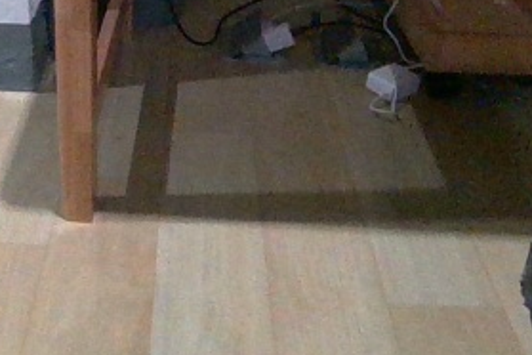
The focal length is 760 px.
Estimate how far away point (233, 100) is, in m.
1.115
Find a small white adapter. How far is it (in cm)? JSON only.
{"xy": [393, 81], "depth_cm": 111.8}
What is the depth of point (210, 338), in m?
0.740
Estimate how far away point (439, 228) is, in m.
0.887
